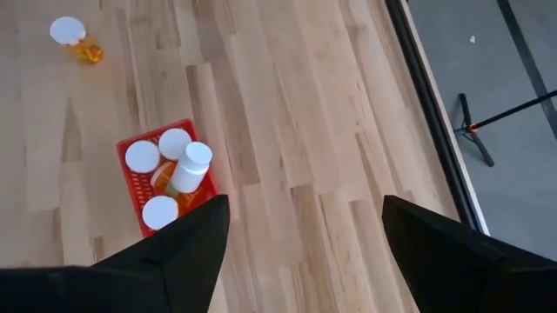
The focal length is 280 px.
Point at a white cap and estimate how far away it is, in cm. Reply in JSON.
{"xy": [159, 214], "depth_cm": 37.3}
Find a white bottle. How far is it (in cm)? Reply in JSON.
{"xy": [192, 166], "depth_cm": 36.9}
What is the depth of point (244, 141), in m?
0.478
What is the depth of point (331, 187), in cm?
47.3
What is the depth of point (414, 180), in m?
0.488
